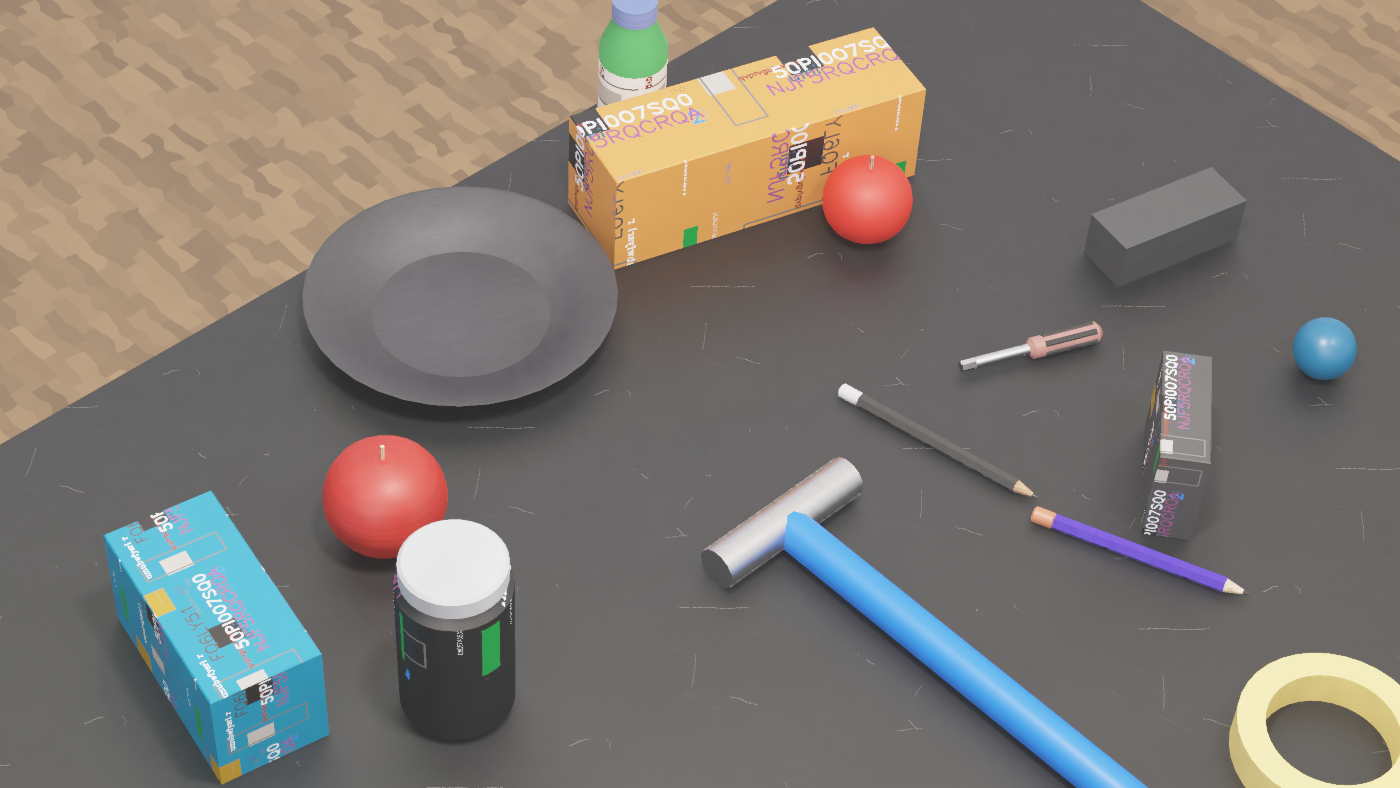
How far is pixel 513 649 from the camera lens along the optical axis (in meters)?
1.471

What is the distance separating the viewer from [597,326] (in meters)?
1.694

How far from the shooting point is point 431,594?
140.8 cm

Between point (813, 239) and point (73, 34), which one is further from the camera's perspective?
point (73, 34)

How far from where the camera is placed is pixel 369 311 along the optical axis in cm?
171.6

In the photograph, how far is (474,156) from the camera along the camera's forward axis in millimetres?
3058

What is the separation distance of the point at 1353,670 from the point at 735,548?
0.360 metres

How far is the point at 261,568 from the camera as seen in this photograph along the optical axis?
147.7 centimetres

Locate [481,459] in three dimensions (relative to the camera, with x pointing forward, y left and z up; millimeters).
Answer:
(1639, 134, -40)

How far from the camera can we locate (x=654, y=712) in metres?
1.513

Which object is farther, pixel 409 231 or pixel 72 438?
pixel 409 231

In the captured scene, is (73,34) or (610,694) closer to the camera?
(610,694)

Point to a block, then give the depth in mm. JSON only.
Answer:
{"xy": [1164, 226], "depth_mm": 1761}

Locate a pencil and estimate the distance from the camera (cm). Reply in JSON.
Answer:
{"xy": [1135, 551], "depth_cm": 160.0}

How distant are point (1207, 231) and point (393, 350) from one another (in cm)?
54.4

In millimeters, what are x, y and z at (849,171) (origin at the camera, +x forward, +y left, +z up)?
(1757, -98, 146)

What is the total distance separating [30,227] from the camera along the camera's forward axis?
9.660 feet

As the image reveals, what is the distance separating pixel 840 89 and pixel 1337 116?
1.554m

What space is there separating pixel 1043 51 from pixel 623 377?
451 millimetres
